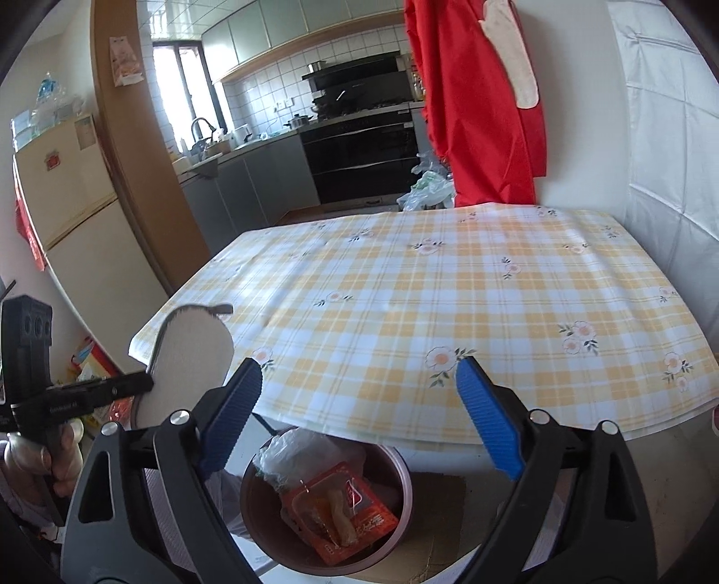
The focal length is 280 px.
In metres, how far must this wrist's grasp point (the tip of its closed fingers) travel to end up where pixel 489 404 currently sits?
0.063

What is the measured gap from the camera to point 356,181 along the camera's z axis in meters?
2.122

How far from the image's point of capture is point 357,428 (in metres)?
0.277

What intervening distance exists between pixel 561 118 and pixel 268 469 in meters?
0.909

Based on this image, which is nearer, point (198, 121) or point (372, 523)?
point (372, 523)

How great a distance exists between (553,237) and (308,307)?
0.516 metres

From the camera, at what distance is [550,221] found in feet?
1.705

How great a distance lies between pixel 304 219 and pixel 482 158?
1.866 m

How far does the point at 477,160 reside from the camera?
57.7 centimetres

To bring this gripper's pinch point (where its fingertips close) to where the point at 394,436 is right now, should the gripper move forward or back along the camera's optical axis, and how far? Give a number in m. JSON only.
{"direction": "forward", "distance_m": 0.131}

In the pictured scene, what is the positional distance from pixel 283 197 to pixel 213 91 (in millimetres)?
1540

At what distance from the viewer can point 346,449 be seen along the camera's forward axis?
14.61 inches

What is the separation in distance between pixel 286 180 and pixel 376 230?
6.148ft

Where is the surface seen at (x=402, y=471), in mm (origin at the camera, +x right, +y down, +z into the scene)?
(57, 248, 310)

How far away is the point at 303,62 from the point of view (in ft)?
6.454

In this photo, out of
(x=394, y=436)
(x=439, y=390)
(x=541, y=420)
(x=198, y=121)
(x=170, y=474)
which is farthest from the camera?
(x=198, y=121)

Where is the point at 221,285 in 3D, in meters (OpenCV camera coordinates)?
(-0.348, -0.006, 0.634)

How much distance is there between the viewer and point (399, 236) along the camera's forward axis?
615 millimetres

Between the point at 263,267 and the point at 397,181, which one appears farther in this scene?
the point at 397,181

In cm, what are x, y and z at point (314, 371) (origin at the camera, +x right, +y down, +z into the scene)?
(-6.2, 11.3, 35.9)

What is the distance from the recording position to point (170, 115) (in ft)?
5.335

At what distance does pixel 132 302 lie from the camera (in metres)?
1.001

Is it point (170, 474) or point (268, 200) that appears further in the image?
point (268, 200)

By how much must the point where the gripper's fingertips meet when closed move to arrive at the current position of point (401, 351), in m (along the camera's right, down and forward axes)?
(0.053, 0.048, 0.225)

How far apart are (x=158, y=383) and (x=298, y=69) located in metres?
2.902

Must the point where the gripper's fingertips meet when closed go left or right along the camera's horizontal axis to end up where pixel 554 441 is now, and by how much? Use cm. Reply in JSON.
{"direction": "right", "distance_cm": 5.6}

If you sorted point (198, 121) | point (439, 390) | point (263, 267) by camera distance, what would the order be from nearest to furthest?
point (439, 390) → point (263, 267) → point (198, 121)
